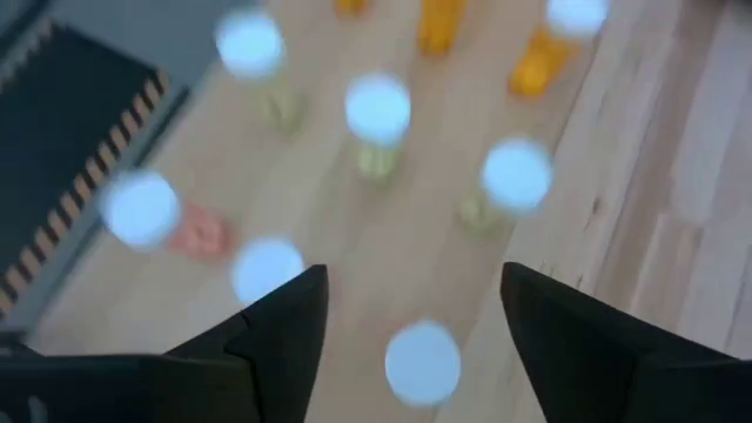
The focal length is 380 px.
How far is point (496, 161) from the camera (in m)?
0.147
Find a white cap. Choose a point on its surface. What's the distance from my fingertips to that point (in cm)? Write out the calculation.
Where the fingertips would meet: at (415, 281), depth ≈ 11.0 cm
White cap: at (423, 361), depth ≈ 13.0 cm
Forward = object depth − fingertip depth = 13.0 − 11.0 = 2.0 cm
Right of the fingertips ≈ 0.5 cm
Down from the fingertips ≈ 3.1 cm
Total distance = √(forward² + right² + down²) = √(2.0² + 0.5² + 3.1²) = 3.7 cm
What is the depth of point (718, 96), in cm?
39.3
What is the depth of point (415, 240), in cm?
20.1
